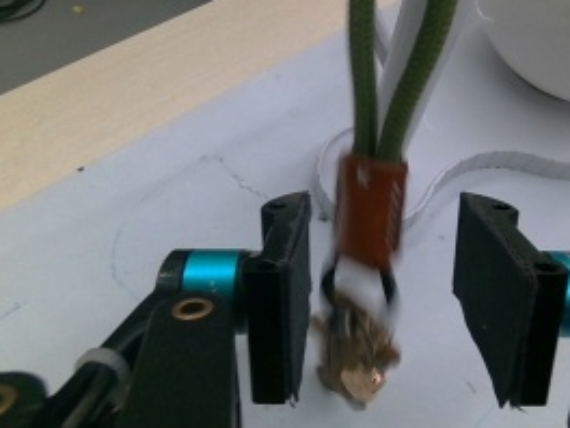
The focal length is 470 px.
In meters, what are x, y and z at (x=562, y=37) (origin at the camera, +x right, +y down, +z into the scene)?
(0.126, -0.080, 0.199)

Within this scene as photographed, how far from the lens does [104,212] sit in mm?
235

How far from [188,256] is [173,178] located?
0.16 metres

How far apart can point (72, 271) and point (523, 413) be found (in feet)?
0.69

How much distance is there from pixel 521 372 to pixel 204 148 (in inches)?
7.99

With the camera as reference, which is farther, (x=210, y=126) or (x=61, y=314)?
(x=210, y=126)

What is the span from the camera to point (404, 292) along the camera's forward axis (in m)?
0.22

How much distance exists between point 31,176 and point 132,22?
3.392ft

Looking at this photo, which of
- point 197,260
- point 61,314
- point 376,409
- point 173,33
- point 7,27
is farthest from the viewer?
point 7,27

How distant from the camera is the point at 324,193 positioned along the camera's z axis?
0.741 feet

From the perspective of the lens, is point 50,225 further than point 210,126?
No

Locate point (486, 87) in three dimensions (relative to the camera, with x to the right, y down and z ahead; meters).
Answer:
(0.114, -0.071, 0.251)

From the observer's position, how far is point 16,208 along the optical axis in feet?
0.78

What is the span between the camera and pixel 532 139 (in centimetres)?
23.8

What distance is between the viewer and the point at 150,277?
0.22 meters

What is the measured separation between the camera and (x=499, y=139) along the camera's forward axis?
0.24m

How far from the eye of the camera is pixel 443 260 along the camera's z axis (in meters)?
0.22
